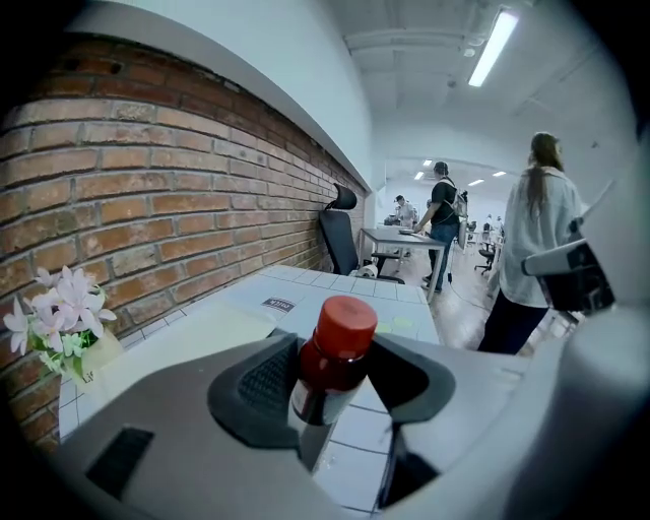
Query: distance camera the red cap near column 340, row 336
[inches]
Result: roughly 3.2 in
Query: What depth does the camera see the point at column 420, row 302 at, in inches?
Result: roughly 15.3 in
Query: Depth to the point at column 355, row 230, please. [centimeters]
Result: roughly 221.9 cm
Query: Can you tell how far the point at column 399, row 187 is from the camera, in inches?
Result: roughly 160.9 in
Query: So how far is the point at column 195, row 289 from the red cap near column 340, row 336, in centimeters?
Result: roughly 48.8 cm
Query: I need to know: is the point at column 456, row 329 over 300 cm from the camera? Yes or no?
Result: no
